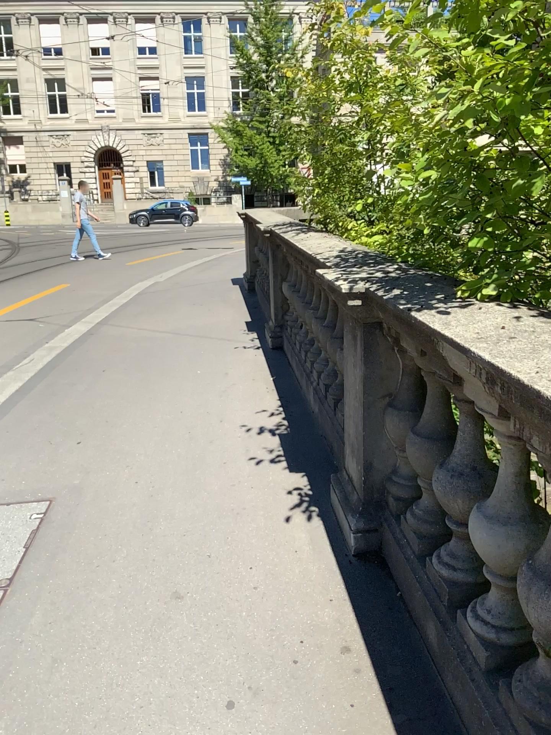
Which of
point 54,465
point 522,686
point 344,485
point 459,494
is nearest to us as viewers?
point 522,686

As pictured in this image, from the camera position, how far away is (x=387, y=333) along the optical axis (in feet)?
7.30

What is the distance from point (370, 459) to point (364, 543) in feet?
1.03

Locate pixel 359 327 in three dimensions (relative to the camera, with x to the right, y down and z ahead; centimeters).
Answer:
(31, -14, 232)

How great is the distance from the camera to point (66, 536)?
262 centimetres

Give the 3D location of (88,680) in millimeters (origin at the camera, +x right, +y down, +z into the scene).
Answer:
(-559, 939, 1830)

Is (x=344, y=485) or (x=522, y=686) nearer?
(x=522, y=686)

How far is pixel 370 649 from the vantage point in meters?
1.90

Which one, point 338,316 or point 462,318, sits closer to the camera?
point 462,318

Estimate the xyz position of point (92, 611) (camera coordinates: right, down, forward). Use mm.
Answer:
(-642, 856, 2135)

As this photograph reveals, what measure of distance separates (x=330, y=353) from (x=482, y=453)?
1.66 meters

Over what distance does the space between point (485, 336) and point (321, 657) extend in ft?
3.74

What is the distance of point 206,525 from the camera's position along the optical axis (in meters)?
2.64

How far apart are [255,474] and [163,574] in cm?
91

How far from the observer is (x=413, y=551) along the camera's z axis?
2.04m

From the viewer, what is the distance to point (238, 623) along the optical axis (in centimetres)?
204

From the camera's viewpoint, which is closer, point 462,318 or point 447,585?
point 462,318

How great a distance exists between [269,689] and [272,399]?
259cm

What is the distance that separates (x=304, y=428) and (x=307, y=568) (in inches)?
57.4

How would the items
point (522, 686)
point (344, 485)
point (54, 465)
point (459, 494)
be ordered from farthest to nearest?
point (54, 465) → point (344, 485) → point (459, 494) → point (522, 686)

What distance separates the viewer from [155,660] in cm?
189

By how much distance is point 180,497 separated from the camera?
9.53 ft

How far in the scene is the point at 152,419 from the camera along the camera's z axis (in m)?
3.93
